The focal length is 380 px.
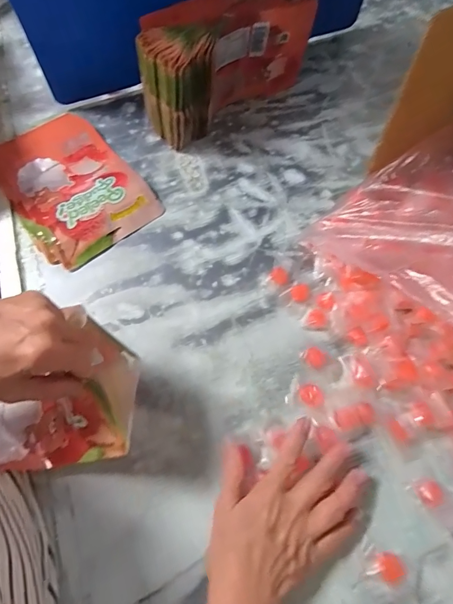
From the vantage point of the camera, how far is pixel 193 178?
55.6cm

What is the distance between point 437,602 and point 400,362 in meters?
0.201

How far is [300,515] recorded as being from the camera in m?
0.376

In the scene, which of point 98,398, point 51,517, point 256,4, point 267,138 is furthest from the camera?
point 267,138

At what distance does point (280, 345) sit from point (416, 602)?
0.244 metres

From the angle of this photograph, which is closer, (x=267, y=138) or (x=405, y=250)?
(x=405, y=250)

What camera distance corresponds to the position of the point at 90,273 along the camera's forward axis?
493mm

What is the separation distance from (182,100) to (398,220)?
0.318 meters

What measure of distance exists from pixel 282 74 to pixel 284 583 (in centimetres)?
65.4

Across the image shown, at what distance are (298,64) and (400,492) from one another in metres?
0.600

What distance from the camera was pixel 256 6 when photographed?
0.476 m

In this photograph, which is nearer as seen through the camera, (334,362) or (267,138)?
(334,362)

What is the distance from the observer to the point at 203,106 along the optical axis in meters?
0.521

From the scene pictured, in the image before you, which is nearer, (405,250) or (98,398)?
(98,398)

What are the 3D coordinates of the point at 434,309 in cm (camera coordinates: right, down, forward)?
(17.6, 0.3, 33.9)

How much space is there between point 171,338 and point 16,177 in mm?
350

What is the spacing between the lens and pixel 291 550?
0.360m

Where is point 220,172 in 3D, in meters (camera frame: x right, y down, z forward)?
(-0.011, -0.201, 0.558)

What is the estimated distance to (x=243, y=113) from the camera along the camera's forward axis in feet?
2.011

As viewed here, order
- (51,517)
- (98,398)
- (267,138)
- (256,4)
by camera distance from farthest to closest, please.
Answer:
1. (267,138)
2. (256,4)
3. (51,517)
4. (98,398)

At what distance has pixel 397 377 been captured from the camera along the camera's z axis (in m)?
0.438

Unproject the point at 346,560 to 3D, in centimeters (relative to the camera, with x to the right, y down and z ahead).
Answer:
(10.7, 23.0, 39.6)

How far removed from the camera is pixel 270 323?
18.61 inches
